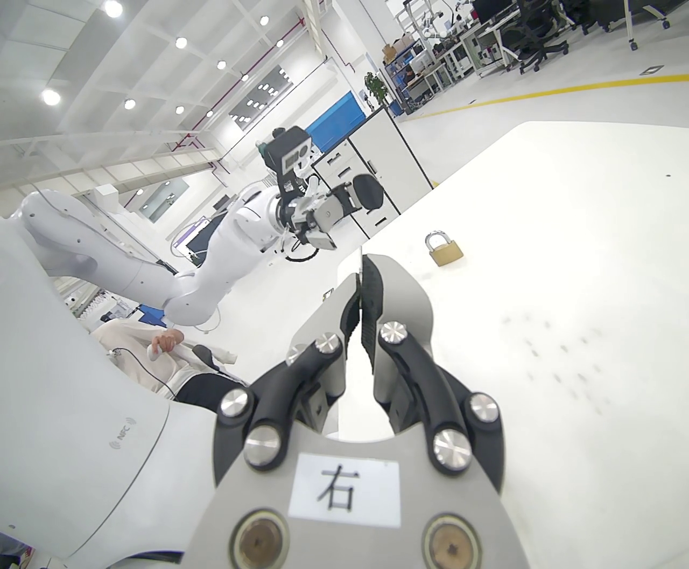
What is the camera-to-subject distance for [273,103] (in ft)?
18.12

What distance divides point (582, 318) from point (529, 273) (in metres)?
0.08

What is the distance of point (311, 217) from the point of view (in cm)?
36.9

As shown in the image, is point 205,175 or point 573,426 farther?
point 205,175

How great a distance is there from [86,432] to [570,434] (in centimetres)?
47.7

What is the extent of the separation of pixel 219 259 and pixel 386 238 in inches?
15.38

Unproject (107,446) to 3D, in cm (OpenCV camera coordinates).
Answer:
(-28.0, 20.3, 27.0)

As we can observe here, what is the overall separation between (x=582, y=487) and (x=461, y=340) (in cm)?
16.3

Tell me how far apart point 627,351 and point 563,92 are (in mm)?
3042

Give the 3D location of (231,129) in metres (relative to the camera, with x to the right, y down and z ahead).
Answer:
(-2.595, -3.190, 5.591)

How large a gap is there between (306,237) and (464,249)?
0.25 metres

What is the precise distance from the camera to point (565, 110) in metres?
1.94

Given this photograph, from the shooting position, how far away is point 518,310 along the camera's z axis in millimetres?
282

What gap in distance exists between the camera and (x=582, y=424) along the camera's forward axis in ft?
0.59

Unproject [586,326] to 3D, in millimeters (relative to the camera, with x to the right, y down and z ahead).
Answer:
(216, 49, 225)

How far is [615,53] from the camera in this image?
2024mm

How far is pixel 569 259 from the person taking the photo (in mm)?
280

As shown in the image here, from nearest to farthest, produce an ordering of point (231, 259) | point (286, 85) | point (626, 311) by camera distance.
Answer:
point (626, 311), point (231, 259), point (286, 85)

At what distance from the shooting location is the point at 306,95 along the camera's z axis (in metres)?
5.56

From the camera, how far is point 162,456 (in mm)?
301

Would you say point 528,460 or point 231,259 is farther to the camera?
point 231,259

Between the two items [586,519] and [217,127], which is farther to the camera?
[217,127]

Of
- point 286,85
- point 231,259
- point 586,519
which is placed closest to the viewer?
point 586,519
